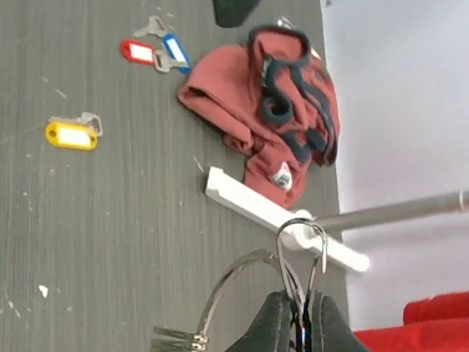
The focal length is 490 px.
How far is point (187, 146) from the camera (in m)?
0.58
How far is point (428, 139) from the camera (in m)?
0.81
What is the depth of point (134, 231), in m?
0.49
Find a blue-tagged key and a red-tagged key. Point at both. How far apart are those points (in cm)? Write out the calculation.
Blue-tagged key: pixel (173, 46), depth ~ 58.0 cm
Red-tagged key: pixel (134, 50), depth ~ 52.9 cm
Difference across the image ~ 3.7 cm
Depth difference = 58.0 - 52.9 = 5.1 cm
Total distance = sqrt(difference across the image**2 + depth difference**2) = sqrt(3.7**2 + 5.1**2) = 6.3 cm
